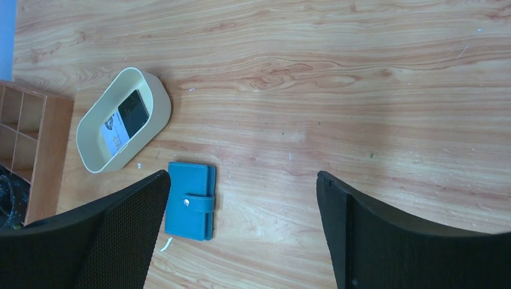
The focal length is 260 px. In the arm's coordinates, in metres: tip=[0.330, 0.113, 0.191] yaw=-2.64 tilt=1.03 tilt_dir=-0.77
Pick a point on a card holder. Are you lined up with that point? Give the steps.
Card holder: at (190, 204)
Spot straight below the gripper: (313, 171)
Gap right in the picture ≈ -0.165 m
Gap up in the picture ≈ -0.047 m
Picture right, in the arm's axes = (cos(yaw), sin(yaw)) = (cos(-2.64), sin(-2.64)) = (-0.877, -0.481)
Picture up, in the arm's axes = (-sin(yaw), cos(yaw)) = (0.481, -0.877)
Move = gap right * picture right + gap up * picture up = -0.165 * (-0.877, -0.481) + (-0.047) * (0.481, -0.877) = (0.122, 0.121) m
Goal = tip + move = (0.330, 0.113) + (0.122, 0.121) = (0.452, 0.234) m
Length of the move = sqrt(0.122^2 + 0.121^2) = 0.172 m
Lined up (within 0.02 m)? 0.172 >= 0.02, so no
